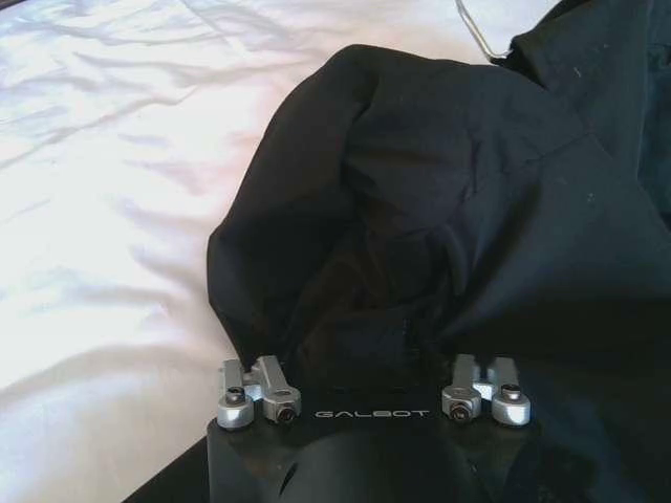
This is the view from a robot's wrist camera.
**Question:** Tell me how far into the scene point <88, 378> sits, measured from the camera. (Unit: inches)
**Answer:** About 9.7 inches from the camera.

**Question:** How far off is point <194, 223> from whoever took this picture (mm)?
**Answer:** 325 millimeters or so.

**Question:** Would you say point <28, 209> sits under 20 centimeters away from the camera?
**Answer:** No

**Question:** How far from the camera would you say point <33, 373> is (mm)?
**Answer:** Its depth is about 256 millimeters.

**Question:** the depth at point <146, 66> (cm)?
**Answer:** Roughly 57.7 centimeters.

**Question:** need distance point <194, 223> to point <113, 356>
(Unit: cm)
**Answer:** approx 11.6 centimeters

